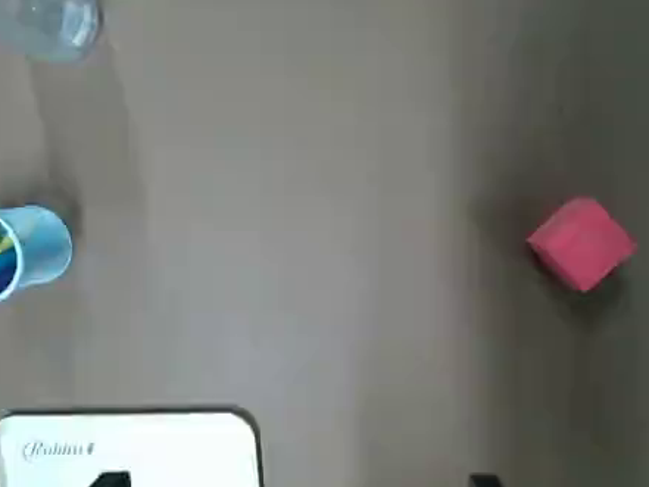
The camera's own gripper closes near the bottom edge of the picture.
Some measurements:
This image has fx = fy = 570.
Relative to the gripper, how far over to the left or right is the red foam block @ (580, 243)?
right 0.226 meters
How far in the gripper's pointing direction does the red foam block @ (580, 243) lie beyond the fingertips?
0.375 meters
